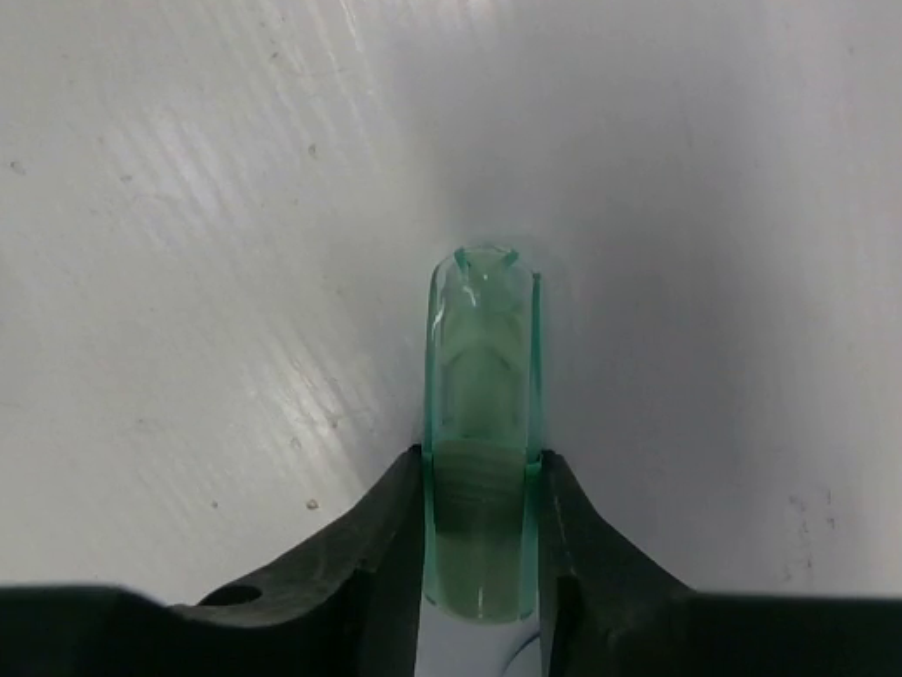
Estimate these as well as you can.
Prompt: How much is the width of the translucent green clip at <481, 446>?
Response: 23 mm

